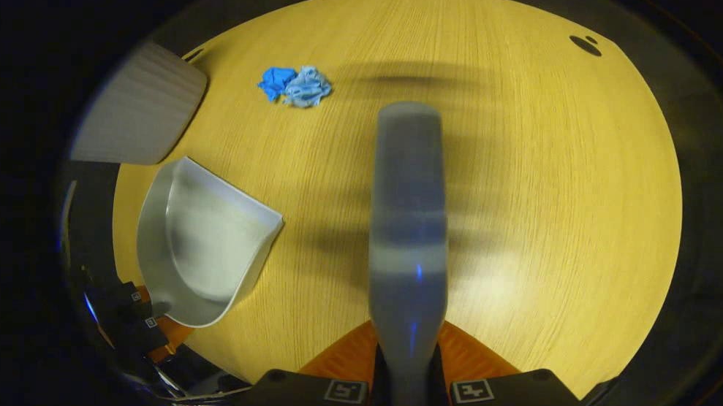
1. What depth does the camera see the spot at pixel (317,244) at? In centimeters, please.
I'd say 19.1 cm.
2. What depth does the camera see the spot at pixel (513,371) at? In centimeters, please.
I'd say 5.4 cm.
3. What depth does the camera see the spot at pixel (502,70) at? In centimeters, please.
I'd say 16.2 cm.
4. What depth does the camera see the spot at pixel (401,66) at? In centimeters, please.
I'd say 18.8 cm.
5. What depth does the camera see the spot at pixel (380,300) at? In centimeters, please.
I'd say 9.3 cm.
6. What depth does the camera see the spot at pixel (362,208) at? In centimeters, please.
I'd say 18.4 cm.
